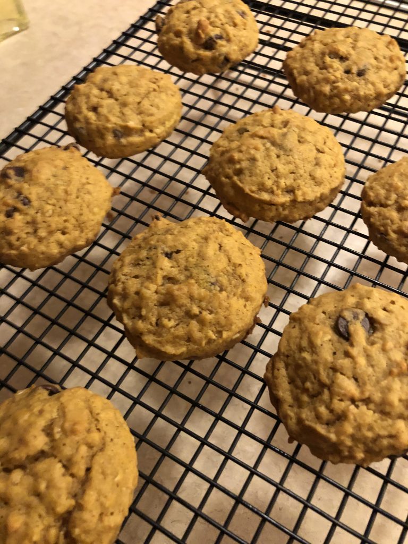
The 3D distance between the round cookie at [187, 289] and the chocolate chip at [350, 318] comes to 5.7 centimeters.
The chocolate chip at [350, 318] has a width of 1.1 centimeters.
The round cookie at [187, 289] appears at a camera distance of 23.6 centimeters.
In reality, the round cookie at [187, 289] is 5.6 centimeters wide.
